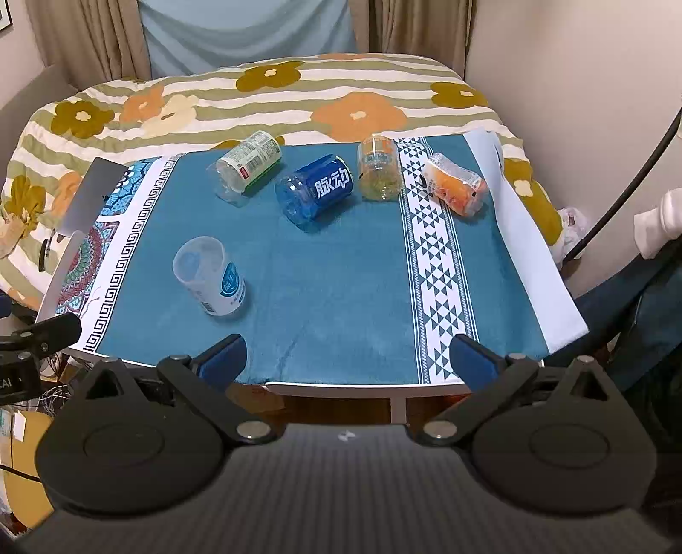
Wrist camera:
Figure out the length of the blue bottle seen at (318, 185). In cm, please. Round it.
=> 10 centimetres
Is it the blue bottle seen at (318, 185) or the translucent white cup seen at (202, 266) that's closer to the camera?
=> the translucent white cup
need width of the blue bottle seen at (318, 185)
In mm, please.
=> 60 millimetres
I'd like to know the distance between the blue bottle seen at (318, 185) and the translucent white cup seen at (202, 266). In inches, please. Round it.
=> 7 inches
